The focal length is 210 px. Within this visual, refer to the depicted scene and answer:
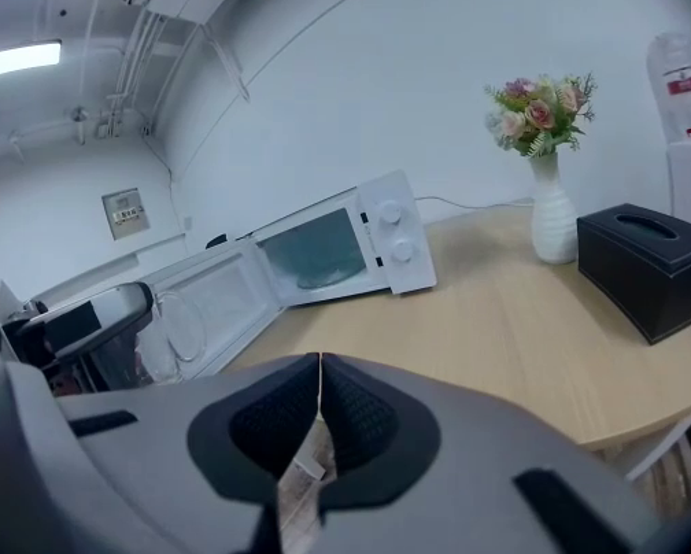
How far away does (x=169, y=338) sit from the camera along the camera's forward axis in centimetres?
31.2

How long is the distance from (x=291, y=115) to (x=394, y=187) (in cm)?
122.3

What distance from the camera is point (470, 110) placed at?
728 millimetres

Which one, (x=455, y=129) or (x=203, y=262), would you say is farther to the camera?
(x=455, y=129)

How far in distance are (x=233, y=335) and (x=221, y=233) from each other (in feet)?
6.17

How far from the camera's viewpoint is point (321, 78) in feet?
2.97

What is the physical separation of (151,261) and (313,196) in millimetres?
2272

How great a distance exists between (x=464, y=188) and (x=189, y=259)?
115.0 cm

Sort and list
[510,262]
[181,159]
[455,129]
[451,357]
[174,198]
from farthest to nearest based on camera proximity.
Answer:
[174,198], [181,159], [455,129], [510,262], [451,357]

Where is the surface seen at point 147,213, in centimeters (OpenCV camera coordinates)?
(-247.4, -74.7, 183.6)

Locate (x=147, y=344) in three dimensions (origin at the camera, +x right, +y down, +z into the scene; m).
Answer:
(-0.348, 0.134, 0.271)

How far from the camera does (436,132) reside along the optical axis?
845 mm

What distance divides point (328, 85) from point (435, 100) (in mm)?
622

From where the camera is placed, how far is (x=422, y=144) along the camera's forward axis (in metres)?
0.90

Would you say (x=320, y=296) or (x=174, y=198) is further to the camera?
(x=174, y=198)

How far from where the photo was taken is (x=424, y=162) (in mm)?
940

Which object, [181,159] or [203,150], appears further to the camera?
[181,159]

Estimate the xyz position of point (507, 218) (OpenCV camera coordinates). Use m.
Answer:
(0.575, -0.187, 0.622)

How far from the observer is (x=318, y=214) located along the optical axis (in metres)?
0.46

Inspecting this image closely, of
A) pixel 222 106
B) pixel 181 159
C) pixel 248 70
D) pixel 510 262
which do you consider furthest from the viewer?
pixel 181 159

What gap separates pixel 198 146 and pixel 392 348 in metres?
2.49

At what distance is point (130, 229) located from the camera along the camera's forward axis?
1681 millimetres

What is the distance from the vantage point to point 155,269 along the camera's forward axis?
1.94 meters
